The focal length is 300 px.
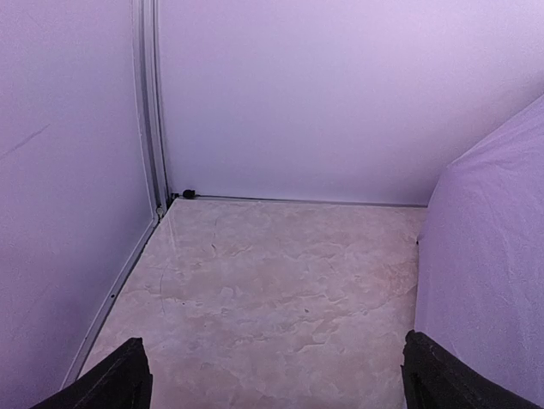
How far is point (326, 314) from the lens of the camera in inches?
10.84

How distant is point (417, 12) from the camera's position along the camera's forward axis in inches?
13.21

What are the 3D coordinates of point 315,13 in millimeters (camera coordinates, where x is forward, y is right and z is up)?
(346, 58, 254)

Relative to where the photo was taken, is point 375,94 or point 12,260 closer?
point 12,260

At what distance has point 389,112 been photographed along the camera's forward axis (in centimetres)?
41.5

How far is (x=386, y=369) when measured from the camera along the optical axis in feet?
0.71

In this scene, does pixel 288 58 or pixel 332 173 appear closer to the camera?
pixel 288 58

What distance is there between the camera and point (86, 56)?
9.78 inches

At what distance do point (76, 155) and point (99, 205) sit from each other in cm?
7.2

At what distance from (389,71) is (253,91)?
0.20 metres

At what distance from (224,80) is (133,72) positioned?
5.07 inches

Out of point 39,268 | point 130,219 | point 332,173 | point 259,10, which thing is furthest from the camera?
point 332,173

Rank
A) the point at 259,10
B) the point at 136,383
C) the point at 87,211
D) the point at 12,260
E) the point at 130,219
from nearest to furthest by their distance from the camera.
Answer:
the point at 136,383, the point at 12,260, the point at 87,211, the point at 259,10, the point at 130,219

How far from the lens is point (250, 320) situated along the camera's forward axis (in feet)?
0.88

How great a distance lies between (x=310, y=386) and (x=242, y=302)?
11.0cm

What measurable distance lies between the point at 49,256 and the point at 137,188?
20.5cm

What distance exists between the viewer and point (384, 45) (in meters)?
0.36

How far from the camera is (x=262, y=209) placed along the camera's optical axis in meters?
0.44

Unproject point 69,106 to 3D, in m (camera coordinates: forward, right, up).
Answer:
(0.239, -0.196, 0.095)

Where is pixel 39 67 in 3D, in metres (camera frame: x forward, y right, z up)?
(0.185, -0.196, 0.116)

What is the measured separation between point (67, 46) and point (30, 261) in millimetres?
198

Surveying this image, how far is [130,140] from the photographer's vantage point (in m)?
0.38

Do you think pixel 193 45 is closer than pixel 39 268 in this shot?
No
